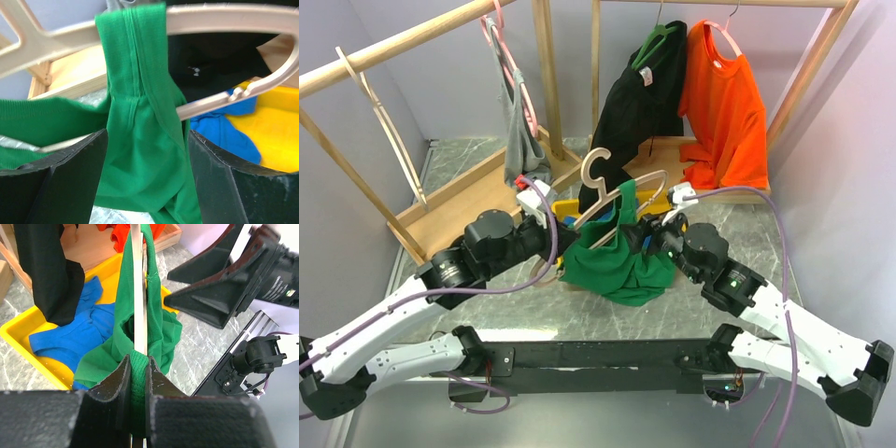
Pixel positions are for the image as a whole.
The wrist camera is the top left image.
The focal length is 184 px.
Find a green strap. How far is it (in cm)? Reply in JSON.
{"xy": [140, 116], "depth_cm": 15.7}
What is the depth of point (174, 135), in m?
0.170
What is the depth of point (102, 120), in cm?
19.3
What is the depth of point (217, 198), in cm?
7.8
